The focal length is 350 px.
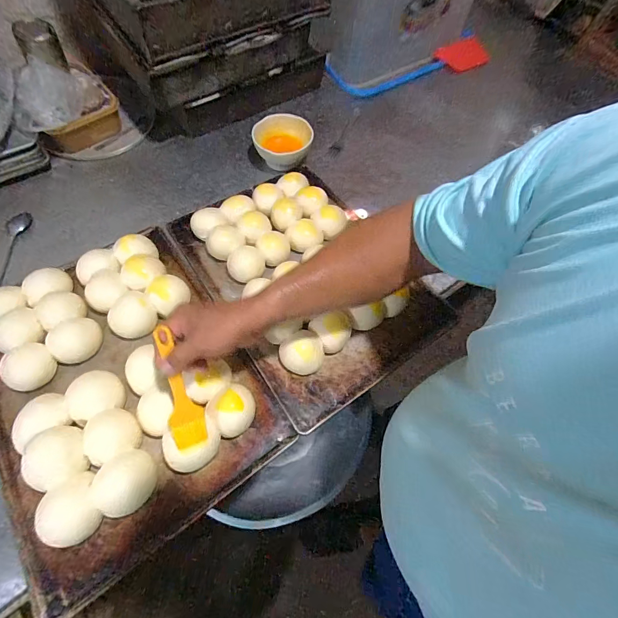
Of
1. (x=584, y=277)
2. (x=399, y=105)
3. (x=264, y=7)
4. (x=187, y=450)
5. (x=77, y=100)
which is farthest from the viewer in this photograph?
(x=399, y=105)

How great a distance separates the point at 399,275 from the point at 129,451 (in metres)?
0.391

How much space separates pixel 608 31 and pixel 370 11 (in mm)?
854

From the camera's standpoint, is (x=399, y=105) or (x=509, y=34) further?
(x=509, y=34)

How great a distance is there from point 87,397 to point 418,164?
0.779 m

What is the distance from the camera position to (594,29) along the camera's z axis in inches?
42.25

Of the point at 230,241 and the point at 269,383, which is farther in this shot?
the point at 230,241

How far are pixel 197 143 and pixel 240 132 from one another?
0.338 feet

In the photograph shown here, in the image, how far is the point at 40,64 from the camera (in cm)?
60.9

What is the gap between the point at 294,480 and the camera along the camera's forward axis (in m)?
0.840

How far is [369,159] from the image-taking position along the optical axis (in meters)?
0.790

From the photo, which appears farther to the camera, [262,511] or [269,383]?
[262,511]

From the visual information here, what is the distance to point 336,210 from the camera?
2.147 feet

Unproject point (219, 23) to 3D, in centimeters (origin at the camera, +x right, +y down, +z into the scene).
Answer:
(-15.8, -50.4, 57.0)

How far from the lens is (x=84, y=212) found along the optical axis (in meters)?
0.647

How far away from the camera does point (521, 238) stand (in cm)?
26.7

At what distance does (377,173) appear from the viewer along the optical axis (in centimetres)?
77.2

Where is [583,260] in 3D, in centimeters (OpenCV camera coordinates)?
(16.0, -3.0, 21.4)

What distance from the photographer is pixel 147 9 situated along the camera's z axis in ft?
1.623

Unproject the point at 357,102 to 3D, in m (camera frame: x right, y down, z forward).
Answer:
(0.124, -0.542, 0.885)

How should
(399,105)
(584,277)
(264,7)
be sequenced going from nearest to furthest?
(584,277)
(264,7)
(399,105)

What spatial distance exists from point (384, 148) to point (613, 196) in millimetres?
685

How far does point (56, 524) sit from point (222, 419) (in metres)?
0.203
